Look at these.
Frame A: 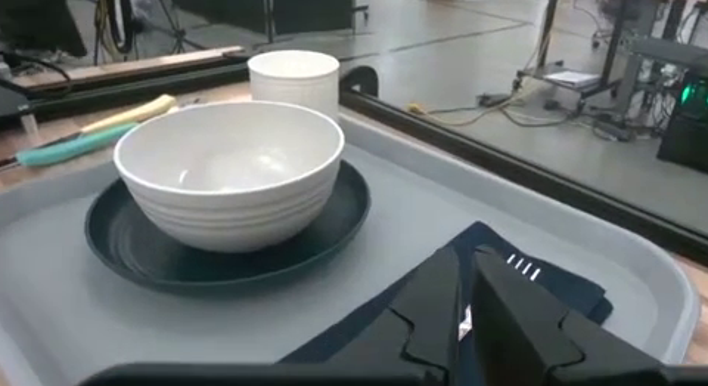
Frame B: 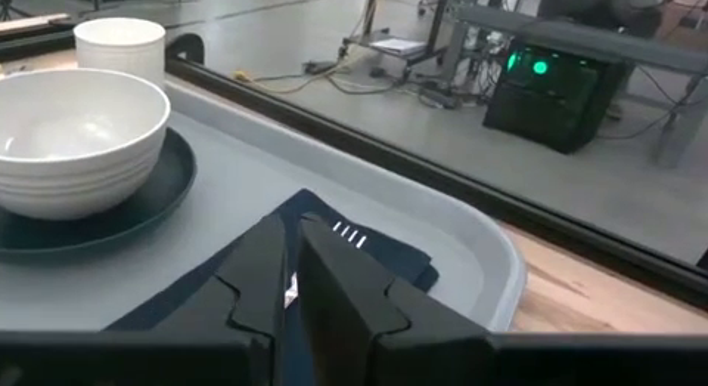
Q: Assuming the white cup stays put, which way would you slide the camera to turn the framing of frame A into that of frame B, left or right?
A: Right.
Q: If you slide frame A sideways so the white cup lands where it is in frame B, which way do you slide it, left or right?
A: Left.
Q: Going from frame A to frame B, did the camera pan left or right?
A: Right.
